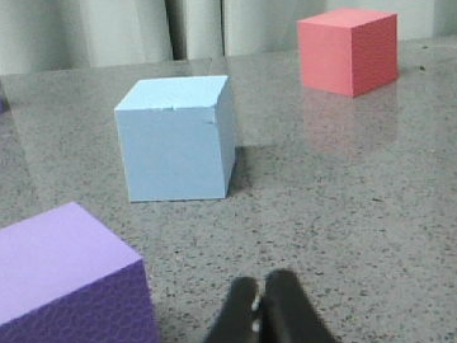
If you were moving the pink cube located at (x=348, y=45) instead, would you move it right or left, as the camera sees it, to put it dead centre?
left

If the pink cube located at (x=348, y=45) and the purple cube located at (x=41, y=305) were slid sideways until both sat on one line of sight from the camera, which would block the view of the other, the purple cube located at (x=41, y=305) or the pink cube located at (x=348, y=45)?
the purple cube

From the camera's view, would pushing the purple cube located at (x=41, y=305) on its right side make it slide toward the pink cube located at (x=348, y=45)?
no

Is the statement 'the purple cube located at (x=41, y=305) is to the left of the gripper, as the camera sees it' false or true?
true

If the only one of the pink cube located at (x=348, y=45) and the purple cube located at (x=41, y=305) left unmoved is the one nearest the lens, is the pink cube located at (x=348, y=45) left unmoved?
no

